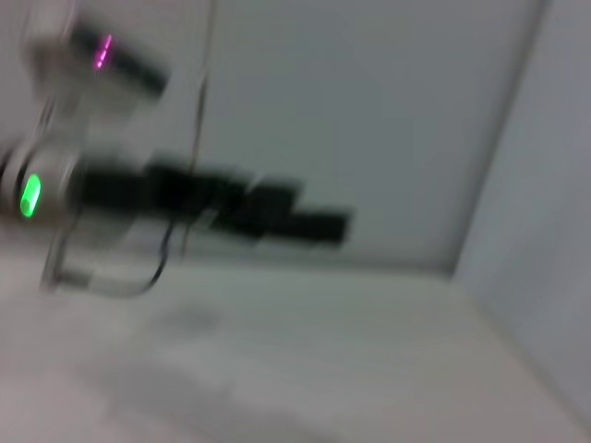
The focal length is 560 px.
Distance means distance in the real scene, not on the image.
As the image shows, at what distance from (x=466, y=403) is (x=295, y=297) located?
228mm

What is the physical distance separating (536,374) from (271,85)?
445 mm

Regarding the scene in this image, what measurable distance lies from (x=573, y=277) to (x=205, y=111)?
1.459ft

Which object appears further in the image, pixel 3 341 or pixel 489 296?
pixel 489 296

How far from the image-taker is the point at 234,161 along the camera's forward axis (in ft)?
2.253

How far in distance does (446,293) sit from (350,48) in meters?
0.349

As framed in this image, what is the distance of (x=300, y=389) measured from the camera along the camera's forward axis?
1.774ft

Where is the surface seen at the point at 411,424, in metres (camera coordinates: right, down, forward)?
(0.103, 0.189, 0.530)

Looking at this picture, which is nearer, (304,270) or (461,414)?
(461,414)

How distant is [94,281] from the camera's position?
24.82 inches

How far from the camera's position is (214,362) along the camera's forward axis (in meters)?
0.552

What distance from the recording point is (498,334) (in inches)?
27.26

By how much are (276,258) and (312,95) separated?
22.7 centimetres

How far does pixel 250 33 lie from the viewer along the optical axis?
619mm

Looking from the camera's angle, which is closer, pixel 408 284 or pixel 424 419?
pixel 424 419

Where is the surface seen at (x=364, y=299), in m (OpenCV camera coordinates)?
(0.079, 0.096, 0.708)

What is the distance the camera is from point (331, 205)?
0.745 meters

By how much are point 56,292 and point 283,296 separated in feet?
0.824

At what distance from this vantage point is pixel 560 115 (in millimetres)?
641

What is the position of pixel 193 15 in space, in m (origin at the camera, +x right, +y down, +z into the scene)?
(-0.114, -0.221, 0.597)

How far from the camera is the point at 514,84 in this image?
71.8 cm
